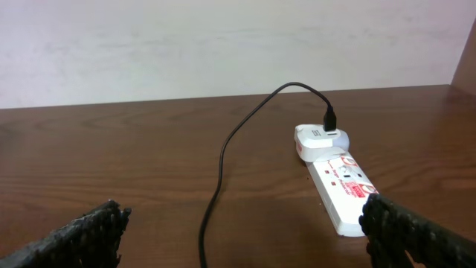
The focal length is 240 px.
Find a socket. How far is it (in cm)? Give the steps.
Position in the image: (343, 185)
Opposite edges: (324, 204), (371, 182)
Size in the image = √((371 − 324)² + (204 − 182)²) = 52 px
True size ≈ 6.7 cm
Depth = focal length × true size ÷ size in the image = 240 × 6.7 ÷ 52 = 30.9 cm
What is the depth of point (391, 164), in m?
0.363
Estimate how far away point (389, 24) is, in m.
0.537
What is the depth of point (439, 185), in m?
0.323
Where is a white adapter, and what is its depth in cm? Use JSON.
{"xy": [316, 139], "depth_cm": 33.2}
